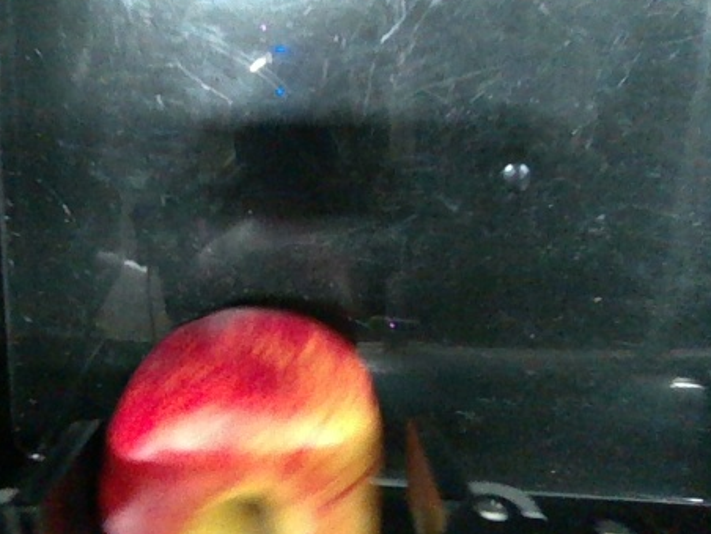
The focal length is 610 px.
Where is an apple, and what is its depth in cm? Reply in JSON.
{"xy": [239, 448], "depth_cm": 13.4}
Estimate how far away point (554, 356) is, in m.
0.195
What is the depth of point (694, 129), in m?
0.175
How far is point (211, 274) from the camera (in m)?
0.188
